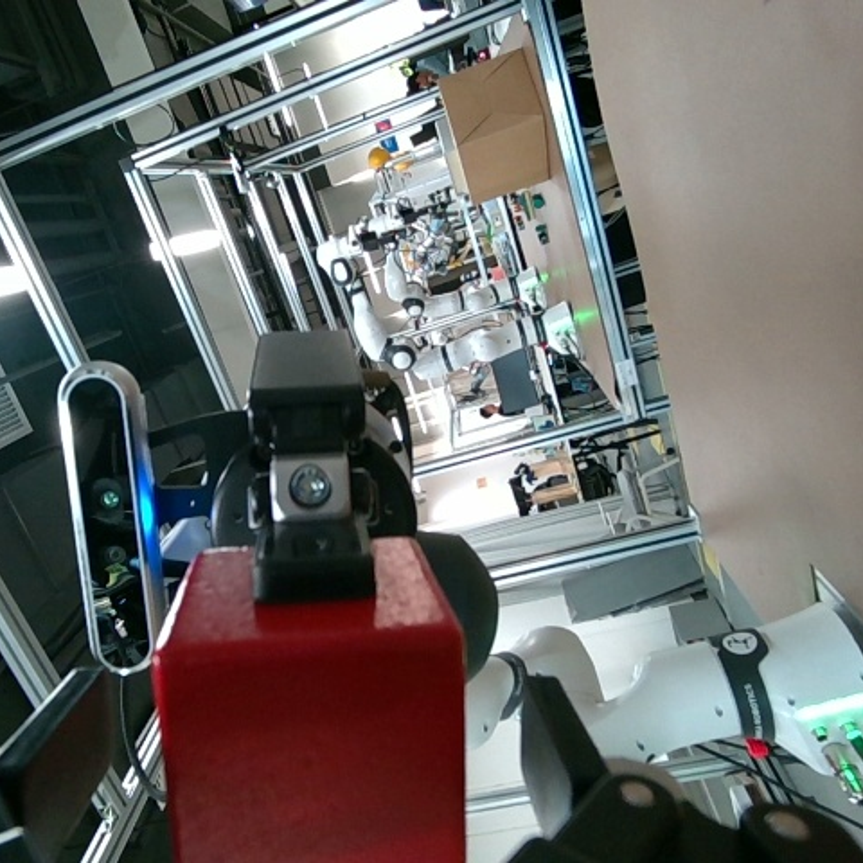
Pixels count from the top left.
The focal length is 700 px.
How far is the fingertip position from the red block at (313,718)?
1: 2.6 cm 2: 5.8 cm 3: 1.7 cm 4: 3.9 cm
2
